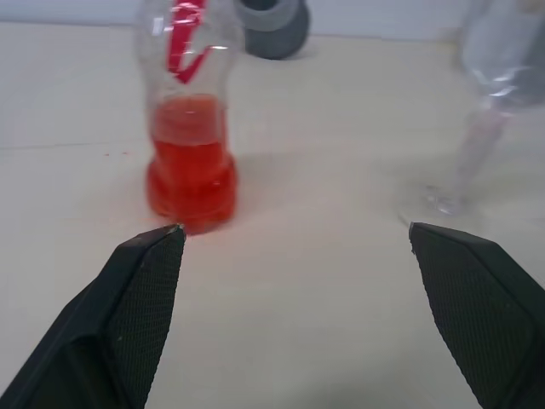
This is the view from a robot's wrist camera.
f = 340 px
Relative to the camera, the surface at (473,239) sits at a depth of 8 cm.
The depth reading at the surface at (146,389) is 7 cm.
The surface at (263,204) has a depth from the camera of 24 cm.
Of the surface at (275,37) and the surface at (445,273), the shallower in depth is the surface at (445,273).
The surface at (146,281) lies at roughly 7 cm from the camera.
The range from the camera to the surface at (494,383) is 7 cm.
